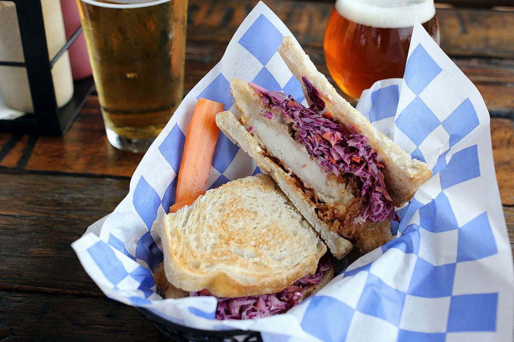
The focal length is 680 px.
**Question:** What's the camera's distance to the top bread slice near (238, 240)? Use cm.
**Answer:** Somewhere near 36.7cm.

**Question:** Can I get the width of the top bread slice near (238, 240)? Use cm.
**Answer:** Around 8.3cm, I'd say.

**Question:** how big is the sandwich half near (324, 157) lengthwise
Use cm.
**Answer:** My estimate is 12.8cm.

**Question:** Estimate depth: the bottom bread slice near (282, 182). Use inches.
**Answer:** That's 16.1in.

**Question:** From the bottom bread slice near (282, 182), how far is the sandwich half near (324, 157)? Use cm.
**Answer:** approx 3.1cm

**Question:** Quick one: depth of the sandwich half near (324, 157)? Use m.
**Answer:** I'd say 0.395m.

